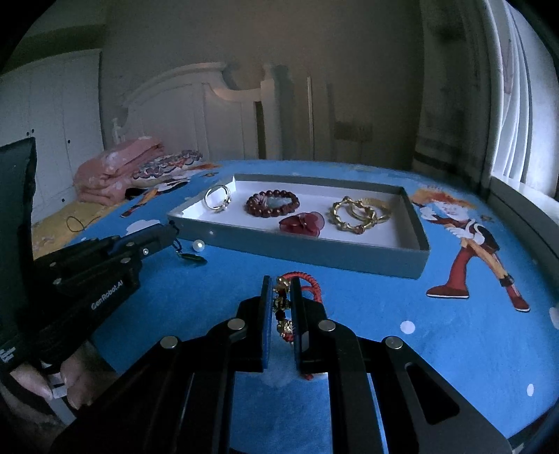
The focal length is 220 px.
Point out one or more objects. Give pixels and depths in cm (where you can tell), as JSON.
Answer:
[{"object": "grey tray", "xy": [314, 248], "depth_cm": 19.2}, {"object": "dark pendant", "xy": [192, 258], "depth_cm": 21.3}, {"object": "dark cord", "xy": [179, 244]}, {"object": "red cord bracelet", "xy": [284, 307]}, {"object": "dark red bead bracelet", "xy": [272, 202]}]

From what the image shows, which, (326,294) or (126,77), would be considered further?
(126,77)

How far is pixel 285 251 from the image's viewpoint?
0.206m

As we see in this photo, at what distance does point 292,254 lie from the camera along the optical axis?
0.675 feet

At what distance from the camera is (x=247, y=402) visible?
0.096 metres

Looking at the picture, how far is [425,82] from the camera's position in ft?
1.665

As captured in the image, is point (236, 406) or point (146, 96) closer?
point (236, 406)

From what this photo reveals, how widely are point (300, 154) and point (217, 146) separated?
1.575 ft

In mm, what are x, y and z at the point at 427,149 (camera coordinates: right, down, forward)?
(502, -279, 578)

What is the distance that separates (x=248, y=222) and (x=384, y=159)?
879 mm

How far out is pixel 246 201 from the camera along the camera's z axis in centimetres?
33.9

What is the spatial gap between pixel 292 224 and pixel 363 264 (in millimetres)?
84

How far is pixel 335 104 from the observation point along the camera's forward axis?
857mm

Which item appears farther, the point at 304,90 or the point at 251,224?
the point at 304,90

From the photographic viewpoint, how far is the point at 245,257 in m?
0.220

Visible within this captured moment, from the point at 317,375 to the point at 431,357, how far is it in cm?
8.3

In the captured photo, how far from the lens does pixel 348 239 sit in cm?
23.5

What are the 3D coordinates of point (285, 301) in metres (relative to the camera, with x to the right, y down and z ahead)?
(0.003, 0.040, 0.116)
